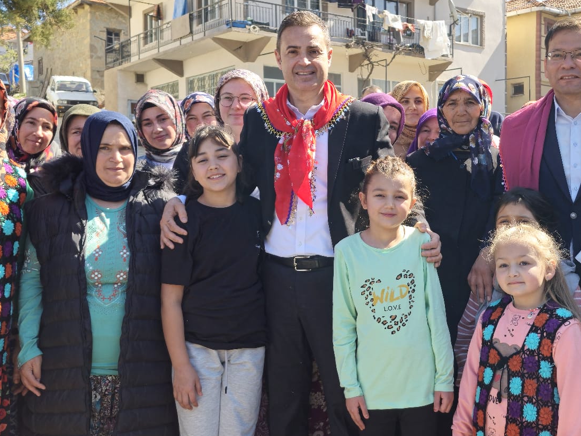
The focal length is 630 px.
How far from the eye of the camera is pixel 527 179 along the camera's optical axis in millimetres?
3050

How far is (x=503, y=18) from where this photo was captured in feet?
80.9

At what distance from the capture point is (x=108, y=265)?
300cm

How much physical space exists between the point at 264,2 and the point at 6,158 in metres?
17.5

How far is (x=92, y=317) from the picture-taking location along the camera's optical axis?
2986 mm

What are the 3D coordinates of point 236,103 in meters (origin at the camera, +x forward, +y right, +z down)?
(4.16, -0.35, -0.76)

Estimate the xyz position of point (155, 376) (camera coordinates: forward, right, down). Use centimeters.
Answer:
(302, -61, 73)

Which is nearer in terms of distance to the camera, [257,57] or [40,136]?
[40,136]

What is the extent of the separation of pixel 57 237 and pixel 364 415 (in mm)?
1583

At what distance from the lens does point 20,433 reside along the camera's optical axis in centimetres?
314

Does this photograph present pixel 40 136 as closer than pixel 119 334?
No

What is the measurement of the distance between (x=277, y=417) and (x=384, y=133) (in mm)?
1535

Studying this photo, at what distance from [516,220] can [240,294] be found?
1.34 meters

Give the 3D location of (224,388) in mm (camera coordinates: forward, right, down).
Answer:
(3104, -307, 814)

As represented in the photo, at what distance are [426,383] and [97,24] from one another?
1257 inches

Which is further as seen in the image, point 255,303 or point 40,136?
point 40,136

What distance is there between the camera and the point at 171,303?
9.85 feet

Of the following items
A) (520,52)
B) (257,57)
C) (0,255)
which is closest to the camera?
(0,255)

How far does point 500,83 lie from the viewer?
2493 cm

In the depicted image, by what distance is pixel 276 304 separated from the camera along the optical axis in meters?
3.11

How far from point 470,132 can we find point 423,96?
2007 mm

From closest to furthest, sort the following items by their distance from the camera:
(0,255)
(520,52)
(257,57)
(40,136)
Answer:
(0,255), (40,136), (257,57), (520,52)

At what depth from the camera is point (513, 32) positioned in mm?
26151
